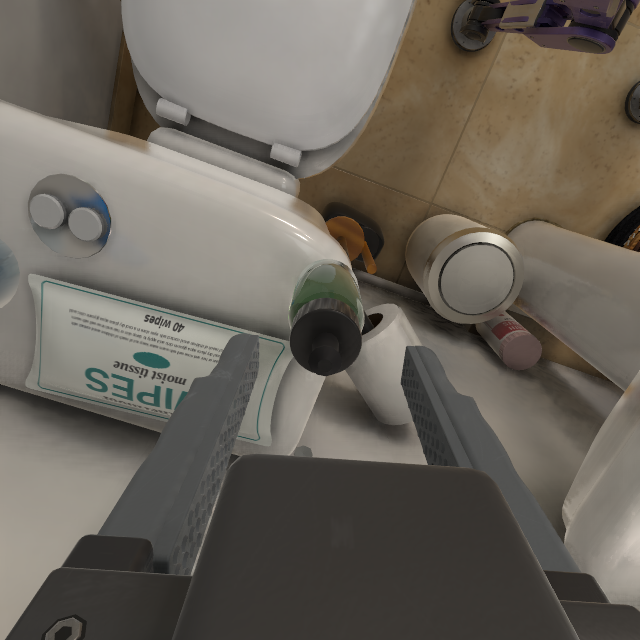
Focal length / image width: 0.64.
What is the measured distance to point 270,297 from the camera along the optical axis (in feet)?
0.909

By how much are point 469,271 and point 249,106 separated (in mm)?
459

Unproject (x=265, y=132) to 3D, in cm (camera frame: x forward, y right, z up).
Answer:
(56.4, -7.3, 25.3)

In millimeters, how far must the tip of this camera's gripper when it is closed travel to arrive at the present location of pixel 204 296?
140

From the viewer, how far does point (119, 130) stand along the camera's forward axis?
903 mm

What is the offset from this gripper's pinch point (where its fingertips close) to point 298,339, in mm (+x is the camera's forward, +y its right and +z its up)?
(21, -14, 7)

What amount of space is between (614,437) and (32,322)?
1.460 feet

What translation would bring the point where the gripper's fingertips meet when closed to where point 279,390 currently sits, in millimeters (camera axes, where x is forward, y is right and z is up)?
(134, -34, -35)

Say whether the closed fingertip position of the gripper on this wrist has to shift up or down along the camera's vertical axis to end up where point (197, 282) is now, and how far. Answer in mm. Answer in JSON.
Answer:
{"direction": "up", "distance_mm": 40}

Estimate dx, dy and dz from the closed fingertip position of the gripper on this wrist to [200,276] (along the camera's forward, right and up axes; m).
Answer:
(0.105, -0.082, 0.044)

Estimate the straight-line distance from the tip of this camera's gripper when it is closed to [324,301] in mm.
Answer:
36

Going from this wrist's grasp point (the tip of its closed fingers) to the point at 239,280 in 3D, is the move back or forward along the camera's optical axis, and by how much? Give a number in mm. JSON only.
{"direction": "forward", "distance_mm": 106}

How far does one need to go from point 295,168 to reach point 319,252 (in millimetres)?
393

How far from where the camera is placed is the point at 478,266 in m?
0.753

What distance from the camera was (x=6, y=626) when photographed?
19.1cm

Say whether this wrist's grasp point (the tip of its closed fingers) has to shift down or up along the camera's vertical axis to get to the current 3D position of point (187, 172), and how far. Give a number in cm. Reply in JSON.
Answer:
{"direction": "up", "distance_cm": 10.9}

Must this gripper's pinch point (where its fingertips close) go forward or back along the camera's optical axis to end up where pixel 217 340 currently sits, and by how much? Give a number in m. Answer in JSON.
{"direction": "forward", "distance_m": 0.101}

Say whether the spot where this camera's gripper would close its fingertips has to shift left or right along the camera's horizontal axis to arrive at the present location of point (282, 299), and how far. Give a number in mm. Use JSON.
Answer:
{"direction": "left", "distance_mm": 29}

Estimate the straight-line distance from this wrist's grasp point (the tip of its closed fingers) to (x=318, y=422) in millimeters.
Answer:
269

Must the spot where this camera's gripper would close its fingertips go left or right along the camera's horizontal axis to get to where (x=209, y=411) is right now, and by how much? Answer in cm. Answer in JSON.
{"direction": "left", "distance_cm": 3.4}
